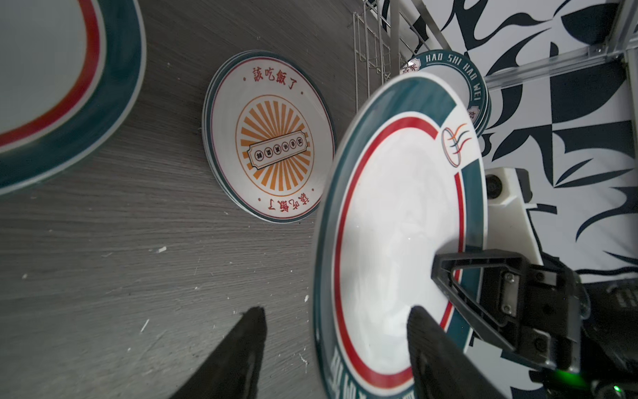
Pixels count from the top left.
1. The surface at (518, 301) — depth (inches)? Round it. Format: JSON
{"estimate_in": 7}
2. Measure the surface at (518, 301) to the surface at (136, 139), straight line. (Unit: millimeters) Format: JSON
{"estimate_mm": 323}
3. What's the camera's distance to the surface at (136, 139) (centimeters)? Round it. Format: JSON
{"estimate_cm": 20}
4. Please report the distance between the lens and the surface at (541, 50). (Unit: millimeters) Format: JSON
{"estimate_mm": 560}
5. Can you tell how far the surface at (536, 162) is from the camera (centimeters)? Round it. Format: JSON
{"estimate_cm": 60}
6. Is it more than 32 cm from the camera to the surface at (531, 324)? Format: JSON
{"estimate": false}
